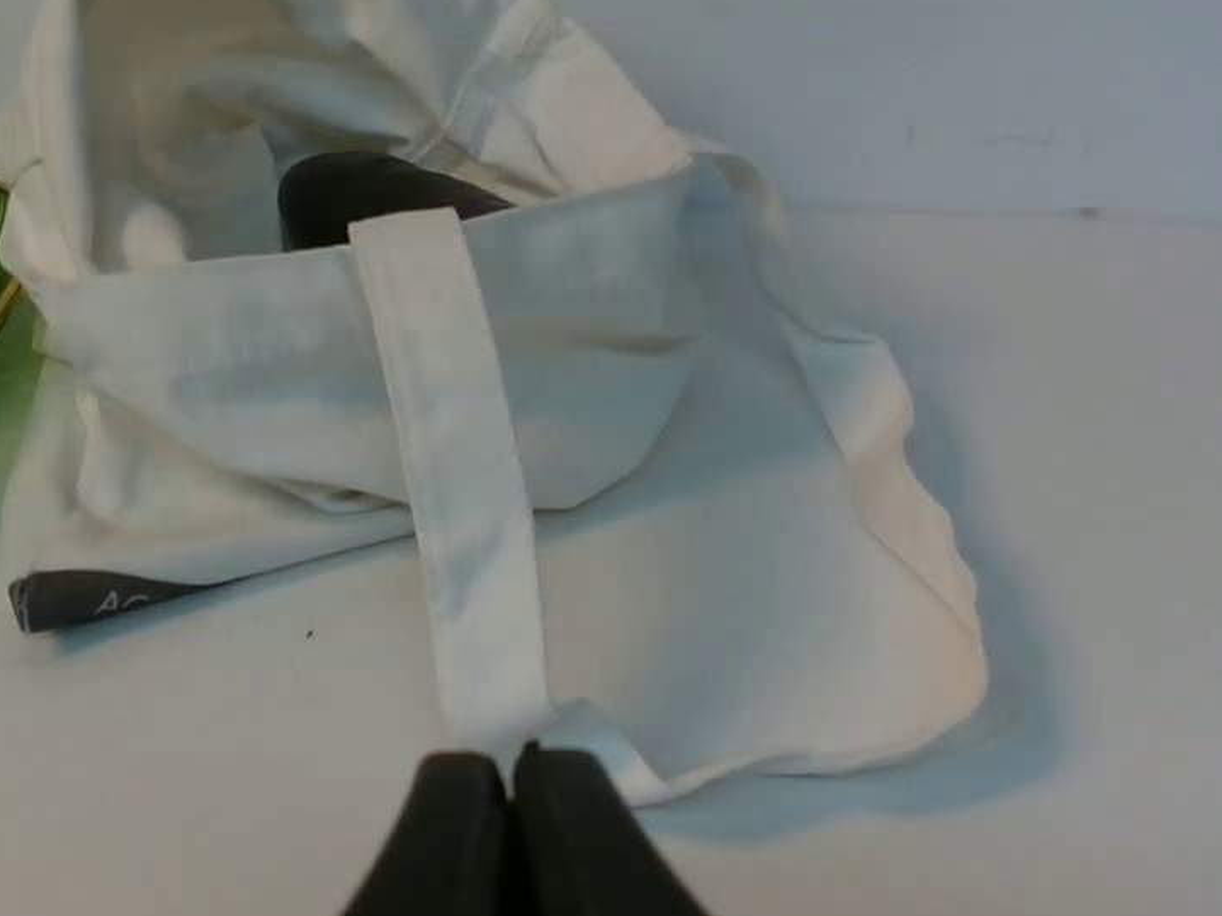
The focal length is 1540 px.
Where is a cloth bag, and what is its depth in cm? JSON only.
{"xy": [422, 381], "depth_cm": 32.7}
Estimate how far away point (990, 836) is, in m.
0.10
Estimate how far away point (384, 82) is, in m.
0.50
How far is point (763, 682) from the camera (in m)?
0.35
